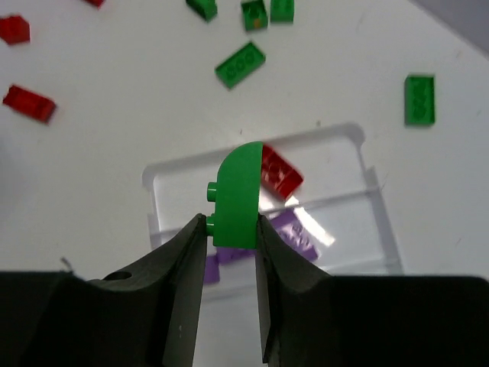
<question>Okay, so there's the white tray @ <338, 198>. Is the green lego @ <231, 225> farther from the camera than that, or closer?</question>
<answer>Closer</answer>
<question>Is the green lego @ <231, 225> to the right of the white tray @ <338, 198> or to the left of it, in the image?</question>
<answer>Left</answer>
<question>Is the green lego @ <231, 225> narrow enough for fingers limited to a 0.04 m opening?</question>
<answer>Yes</answer>
